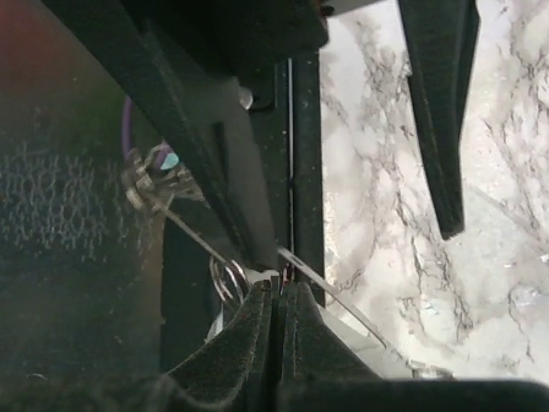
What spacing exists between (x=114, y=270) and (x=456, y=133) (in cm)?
41.4

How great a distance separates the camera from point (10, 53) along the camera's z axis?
597 millimetres

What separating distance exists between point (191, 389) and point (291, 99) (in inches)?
16.45

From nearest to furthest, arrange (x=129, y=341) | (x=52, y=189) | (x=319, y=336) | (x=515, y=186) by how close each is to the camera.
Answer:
(x=319, y=336), (x=515, y=186), (x=129, y=341), (x=52, y=189)

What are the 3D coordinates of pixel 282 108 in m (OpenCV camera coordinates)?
(0.008, -0.092, 0.462)

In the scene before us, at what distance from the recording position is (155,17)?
13.1 centimetres

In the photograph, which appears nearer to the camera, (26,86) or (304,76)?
(304,76)

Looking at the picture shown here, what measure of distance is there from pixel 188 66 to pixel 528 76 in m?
0.35

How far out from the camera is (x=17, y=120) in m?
0.56

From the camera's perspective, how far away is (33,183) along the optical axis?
53.5cm

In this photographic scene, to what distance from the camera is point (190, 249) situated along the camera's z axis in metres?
0.46

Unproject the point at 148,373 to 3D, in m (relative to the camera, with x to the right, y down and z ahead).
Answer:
(-0.114, 0.153, 0.438)

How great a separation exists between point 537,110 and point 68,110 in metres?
0.47

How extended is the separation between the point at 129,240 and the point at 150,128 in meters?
0.12

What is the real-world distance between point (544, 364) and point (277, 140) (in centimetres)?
29.2

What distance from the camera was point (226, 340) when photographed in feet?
0.31

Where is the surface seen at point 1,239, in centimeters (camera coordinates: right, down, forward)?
(-29.1, 3.7, 52.9)

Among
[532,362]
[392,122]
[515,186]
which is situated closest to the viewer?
[532,362]

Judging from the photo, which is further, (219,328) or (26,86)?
(26,86)

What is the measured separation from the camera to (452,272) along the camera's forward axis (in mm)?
376

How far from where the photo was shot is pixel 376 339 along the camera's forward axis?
0.38 m

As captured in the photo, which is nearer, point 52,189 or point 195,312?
point 195,312

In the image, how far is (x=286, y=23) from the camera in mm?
164
